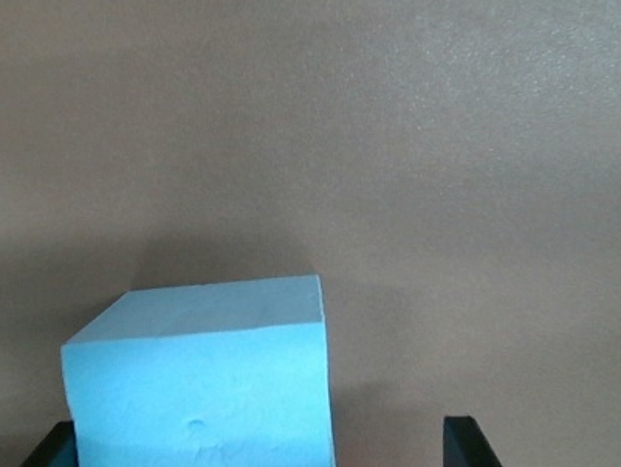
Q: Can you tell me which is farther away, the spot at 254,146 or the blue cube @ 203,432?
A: spot at 254,146
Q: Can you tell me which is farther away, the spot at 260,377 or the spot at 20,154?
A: spot at 20,154
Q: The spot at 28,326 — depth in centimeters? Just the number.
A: 19.2
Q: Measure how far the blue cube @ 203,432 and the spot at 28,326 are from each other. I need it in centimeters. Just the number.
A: 8.9
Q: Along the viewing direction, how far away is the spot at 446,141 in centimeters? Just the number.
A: 18.9
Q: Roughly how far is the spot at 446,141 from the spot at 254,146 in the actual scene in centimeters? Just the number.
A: 6.1
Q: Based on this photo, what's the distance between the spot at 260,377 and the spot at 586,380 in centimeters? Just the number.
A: 12.2
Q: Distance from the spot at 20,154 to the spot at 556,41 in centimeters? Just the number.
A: 17.2
